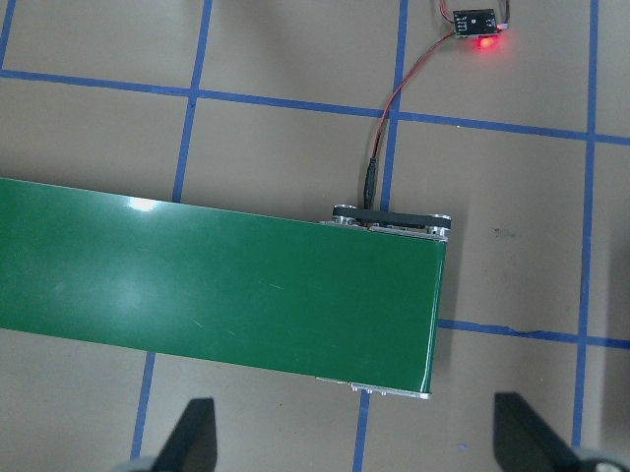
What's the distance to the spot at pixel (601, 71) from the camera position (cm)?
54.2 cm
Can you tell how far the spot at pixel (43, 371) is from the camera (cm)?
50.6 cm
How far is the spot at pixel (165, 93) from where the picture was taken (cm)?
53.8 cm
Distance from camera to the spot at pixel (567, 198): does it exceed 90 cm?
no
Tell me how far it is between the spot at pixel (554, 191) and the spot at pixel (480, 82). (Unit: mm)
155 mm
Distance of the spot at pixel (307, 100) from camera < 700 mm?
yes
